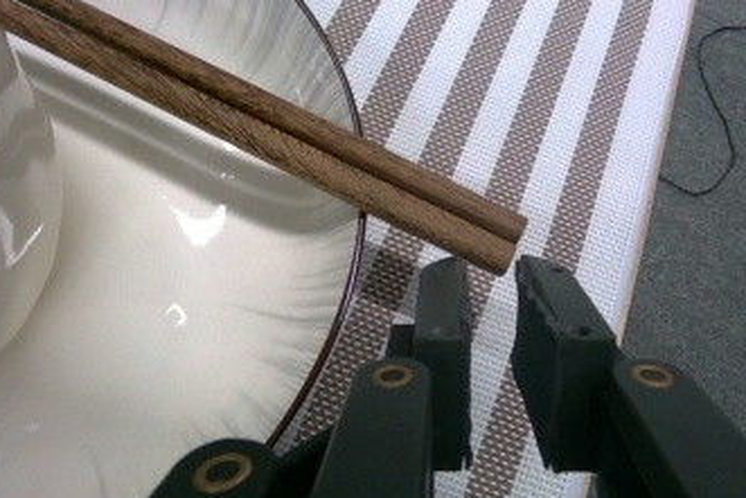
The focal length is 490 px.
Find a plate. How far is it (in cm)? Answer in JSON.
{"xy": [165, 354], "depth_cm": 11.5}
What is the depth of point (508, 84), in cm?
16.5
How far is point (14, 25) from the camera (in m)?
0.114
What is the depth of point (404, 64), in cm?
16.0
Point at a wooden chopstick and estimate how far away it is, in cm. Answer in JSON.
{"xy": [377, 181], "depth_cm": 10.6}
